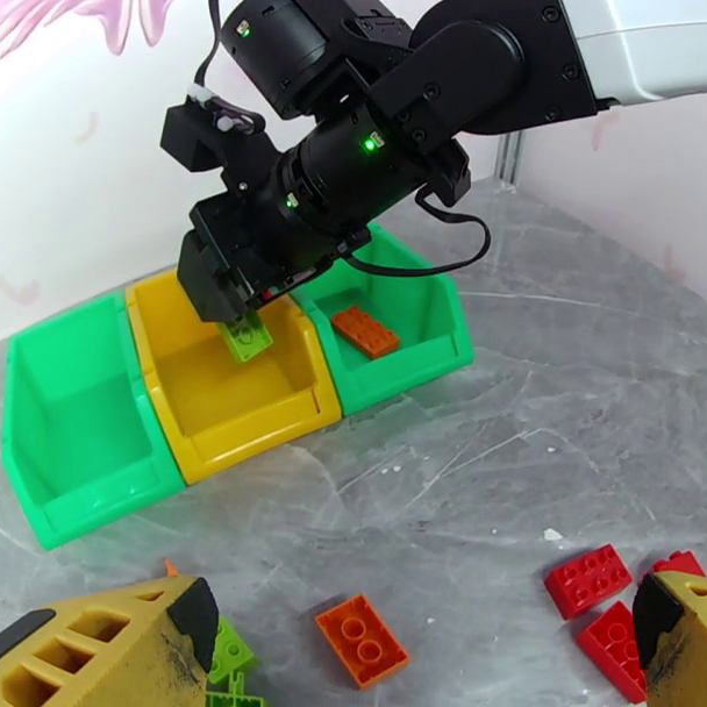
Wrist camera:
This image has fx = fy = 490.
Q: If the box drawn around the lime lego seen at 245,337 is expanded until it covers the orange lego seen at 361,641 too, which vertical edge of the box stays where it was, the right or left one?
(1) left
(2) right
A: 1
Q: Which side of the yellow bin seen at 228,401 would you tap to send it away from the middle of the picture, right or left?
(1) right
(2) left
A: 1
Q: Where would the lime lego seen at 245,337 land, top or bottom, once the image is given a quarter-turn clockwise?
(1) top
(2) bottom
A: 1
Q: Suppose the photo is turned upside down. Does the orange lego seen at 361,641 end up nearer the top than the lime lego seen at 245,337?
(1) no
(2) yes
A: 2
